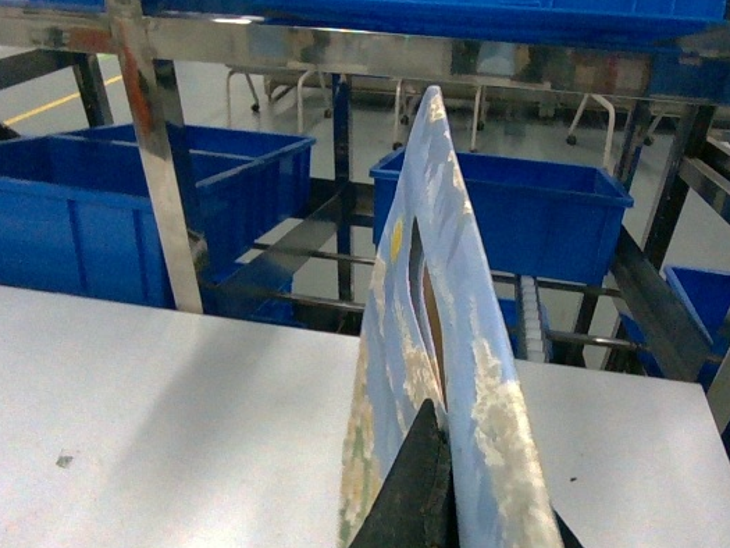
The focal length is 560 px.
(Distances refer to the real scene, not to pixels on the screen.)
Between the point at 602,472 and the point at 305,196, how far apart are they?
96.8 centimetres

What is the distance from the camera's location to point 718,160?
0.984 metres

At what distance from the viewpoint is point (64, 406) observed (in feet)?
1.897

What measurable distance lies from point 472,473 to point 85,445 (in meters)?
0.553

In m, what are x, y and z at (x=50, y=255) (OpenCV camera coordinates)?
(-0.440, -0.026, 0.809)

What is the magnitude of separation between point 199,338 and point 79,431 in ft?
0.523

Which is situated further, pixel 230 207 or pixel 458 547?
pixel 230 207

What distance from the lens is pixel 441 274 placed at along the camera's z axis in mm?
97

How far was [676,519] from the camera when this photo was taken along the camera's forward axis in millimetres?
451

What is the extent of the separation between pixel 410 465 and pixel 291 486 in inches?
17.63

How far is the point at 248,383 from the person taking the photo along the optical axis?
599 mm

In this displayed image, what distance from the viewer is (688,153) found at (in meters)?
1.030

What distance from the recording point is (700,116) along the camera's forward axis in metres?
1.007

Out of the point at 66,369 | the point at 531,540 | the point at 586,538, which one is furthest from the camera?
the point at 66,369

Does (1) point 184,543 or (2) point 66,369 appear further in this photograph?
(2) point 66,369

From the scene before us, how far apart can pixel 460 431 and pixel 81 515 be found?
498 millimetres

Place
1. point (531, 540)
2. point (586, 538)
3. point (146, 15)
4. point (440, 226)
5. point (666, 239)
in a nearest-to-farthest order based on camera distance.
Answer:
1. point (531, 540)
2. point (440, 226)
3. point (586, 538)
4. point (146, 15)
5. point (666, 239)

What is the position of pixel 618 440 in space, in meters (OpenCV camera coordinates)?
(0.246, 0.162, 0.525)

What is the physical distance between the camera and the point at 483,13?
44.1 cm

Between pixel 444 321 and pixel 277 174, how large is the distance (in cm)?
107.4

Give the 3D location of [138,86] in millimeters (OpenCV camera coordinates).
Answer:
(-218, -181, 557)

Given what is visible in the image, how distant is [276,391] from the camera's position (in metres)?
0.587
